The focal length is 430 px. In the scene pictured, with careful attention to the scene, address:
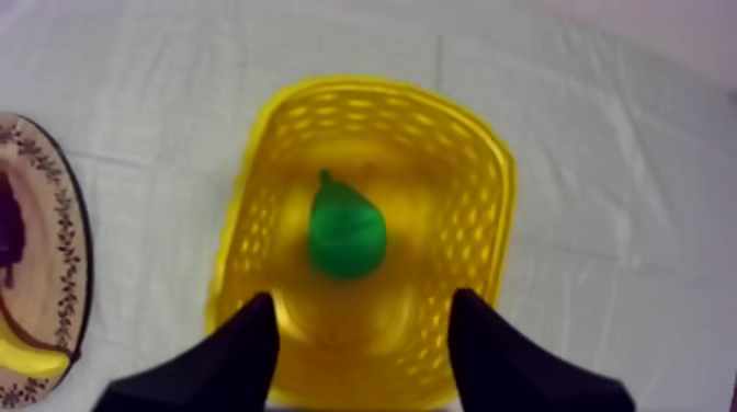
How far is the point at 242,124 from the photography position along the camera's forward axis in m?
0.35

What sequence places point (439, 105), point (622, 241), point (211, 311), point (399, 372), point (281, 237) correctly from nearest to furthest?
point (211, 311), point (439, 105), point (399, 372), point (281, 237), point (622, 241)

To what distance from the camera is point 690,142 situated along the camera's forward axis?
0.43m

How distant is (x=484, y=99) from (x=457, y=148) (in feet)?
0.35

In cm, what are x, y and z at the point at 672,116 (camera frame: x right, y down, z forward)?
(36.4, -11.4, 43.2)

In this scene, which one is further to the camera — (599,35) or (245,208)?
(599,35)

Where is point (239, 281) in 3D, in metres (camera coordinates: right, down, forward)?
(-0.093, 0.048, 0.268)

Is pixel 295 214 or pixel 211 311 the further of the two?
pixel 295 214

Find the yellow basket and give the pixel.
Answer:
(247,219)

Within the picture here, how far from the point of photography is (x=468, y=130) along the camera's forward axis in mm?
287

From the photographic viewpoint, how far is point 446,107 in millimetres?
278

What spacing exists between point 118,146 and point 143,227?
7.9 cm

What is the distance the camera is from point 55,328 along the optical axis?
0.961ft

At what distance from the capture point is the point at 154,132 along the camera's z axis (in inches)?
13.24

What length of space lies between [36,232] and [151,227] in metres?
0.13

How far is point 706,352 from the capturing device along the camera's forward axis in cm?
42.1

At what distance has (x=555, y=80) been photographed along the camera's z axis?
406 millimetres

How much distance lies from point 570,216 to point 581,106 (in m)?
0.12
